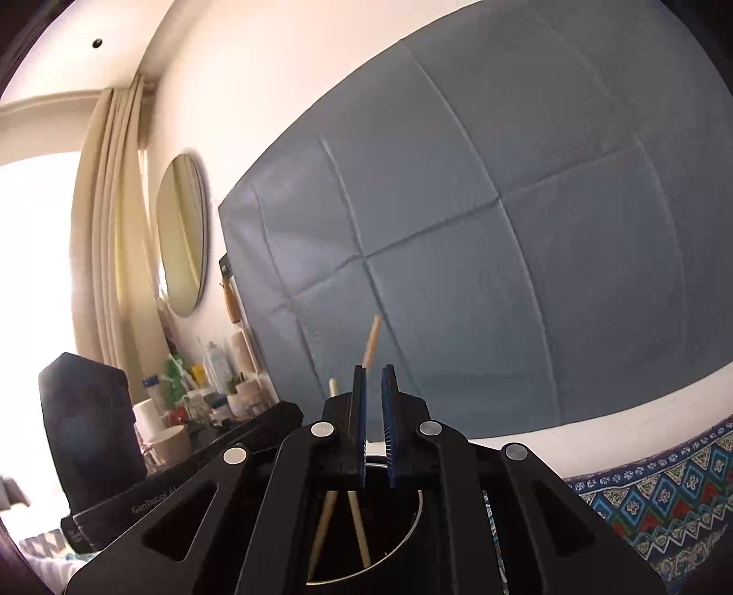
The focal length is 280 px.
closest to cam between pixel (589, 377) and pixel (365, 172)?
Pixel (589, 377) is in front.
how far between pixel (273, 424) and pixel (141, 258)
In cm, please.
About 131.4 centimetres apart.
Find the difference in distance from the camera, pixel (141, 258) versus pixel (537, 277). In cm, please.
Looks like 69.0 centimetres.
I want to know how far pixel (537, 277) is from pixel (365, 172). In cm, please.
That's roughly 27.5 centimetres.
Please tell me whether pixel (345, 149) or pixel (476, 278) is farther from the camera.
Pixel (345, 149), I'd say.
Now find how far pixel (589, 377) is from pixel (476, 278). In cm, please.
Looks like 19.9 centimetres.
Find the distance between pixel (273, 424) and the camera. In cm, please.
Depth: 13.7 centimetres.
